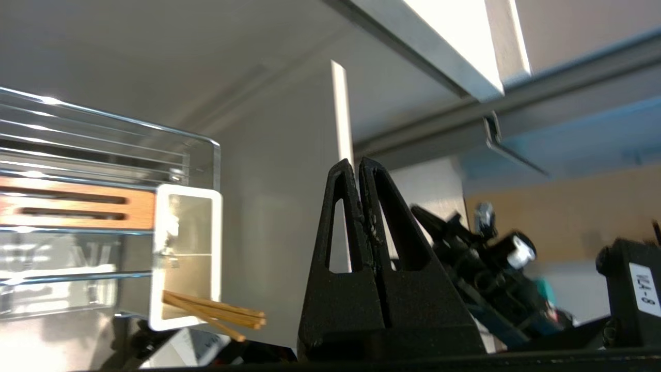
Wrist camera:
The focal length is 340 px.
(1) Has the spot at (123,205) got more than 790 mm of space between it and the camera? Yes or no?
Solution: No.
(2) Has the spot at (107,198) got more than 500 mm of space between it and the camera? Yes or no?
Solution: No.
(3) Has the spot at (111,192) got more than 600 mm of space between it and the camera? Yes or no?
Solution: No.
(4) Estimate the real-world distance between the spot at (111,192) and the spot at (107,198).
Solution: Just about 0.7 cm.
